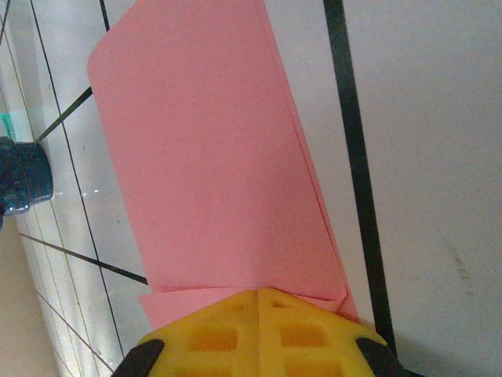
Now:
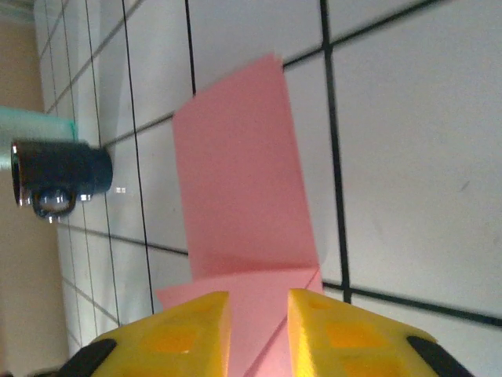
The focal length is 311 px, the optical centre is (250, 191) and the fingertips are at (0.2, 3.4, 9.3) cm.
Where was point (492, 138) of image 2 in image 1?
out of view
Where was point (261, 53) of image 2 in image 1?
out of view
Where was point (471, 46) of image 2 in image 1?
out of view
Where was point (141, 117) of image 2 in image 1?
[64, 97]
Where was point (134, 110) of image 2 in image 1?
[54, 89]
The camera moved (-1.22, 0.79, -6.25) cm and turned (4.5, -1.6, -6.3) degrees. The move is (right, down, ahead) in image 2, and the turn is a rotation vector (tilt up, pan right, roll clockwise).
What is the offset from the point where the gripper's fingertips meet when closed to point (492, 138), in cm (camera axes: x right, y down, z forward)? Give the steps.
In image 1: out of view, so can't triangulate
Depth ≈ 8.9 cm
Right of the camera = (x − centre x) × depth / focal length = (492 − 250) × 8.9 / 311 = 6.9 cm
Down from the camera = (y − centre y) × depth / focal length = (138 − 191) × 8.9 / 311 = -1.5 cm
Offset = (right, down, depth) − fingertips = (6.9, -1.5, 8.9) − (0.2, 3.4, 9.3) = (6.7, -4.9, -0.4) cm
Would the fingertips close on that exact spot? no
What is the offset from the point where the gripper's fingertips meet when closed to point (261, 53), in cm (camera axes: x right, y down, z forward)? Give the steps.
In image 1: out of view, so can't triangulate
Depth ≈ 15.3 cm
Right of the camera = (x − centre x) × depth / focal length = (261 − 250) × 15.3 / 311 = 0.5 cm
Down from the camera = (y − centre y) × depth / focal length = (53 − 191) × 15.3 / 311 = -6.8 cm
Offset = (right, down, depth) − fingertips = (0.5, -6.8, 15.3) − (0.2, 3.4, 9.3) = (0.3, -10.2, 6.0) cm
Would the fingertips close on that exact spot? no
